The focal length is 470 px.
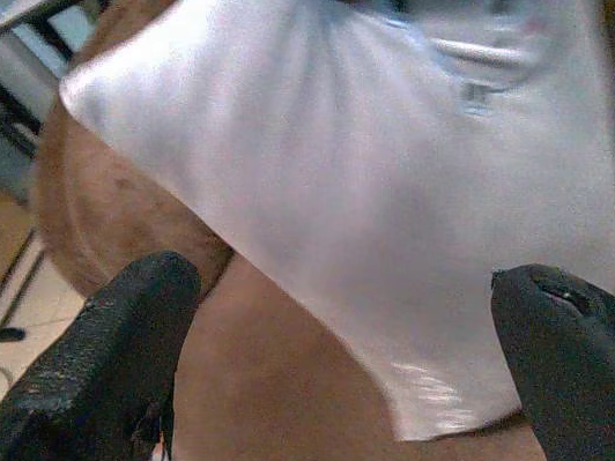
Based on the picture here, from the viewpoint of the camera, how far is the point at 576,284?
0.08 m

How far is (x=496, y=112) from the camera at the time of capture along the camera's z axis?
250mm

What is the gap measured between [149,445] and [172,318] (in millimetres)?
22

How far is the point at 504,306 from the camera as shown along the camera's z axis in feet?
0.32

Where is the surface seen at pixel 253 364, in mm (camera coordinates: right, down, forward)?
(-66, 165, 576)

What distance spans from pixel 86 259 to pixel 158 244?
9.5 centimetres

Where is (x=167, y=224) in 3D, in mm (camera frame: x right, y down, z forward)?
(-198, -8, 662)

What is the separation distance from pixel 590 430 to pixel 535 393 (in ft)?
0.05

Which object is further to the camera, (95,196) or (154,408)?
(95,196)

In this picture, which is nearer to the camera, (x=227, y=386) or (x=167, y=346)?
(x=167, y=346)

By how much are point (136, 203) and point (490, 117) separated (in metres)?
0.51

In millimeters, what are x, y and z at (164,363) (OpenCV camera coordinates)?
(-25, 24, 83)

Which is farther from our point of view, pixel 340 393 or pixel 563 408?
pixel 340 393

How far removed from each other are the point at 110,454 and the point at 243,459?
51.7cm

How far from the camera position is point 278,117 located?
0.748 ft

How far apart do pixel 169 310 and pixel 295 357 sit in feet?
1.59

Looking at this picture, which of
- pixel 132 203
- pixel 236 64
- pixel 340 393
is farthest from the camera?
pixel 132 203

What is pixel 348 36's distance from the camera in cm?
22.4

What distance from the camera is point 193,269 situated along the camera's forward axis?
0.330ft

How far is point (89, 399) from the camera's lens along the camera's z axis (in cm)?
5.9

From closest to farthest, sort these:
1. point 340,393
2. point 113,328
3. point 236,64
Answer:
point 113,328
point 236,64
point 340,393

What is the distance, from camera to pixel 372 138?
239 mm

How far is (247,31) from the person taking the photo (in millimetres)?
209
